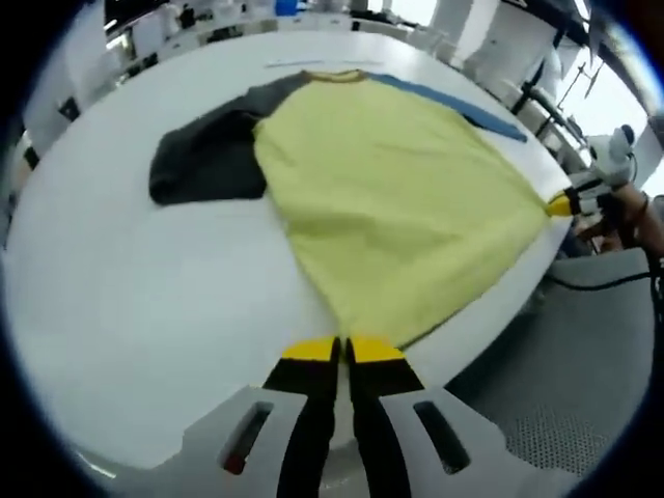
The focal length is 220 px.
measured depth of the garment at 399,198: 0.20 meters
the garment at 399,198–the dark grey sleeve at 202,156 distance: 0.21 meters
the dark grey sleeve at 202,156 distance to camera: 0.19 meters
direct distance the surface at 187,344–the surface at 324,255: 0.13 meters
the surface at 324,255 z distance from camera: 0.16 meters
